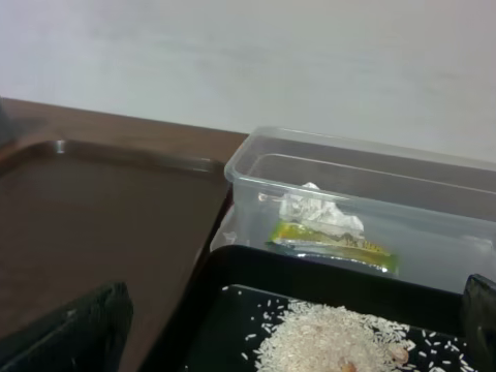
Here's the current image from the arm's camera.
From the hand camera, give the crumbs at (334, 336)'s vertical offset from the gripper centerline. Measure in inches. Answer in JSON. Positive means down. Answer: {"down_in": 6.1}
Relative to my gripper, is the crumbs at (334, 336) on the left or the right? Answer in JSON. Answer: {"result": "right"}
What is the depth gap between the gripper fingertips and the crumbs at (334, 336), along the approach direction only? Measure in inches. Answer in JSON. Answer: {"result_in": 4.9}
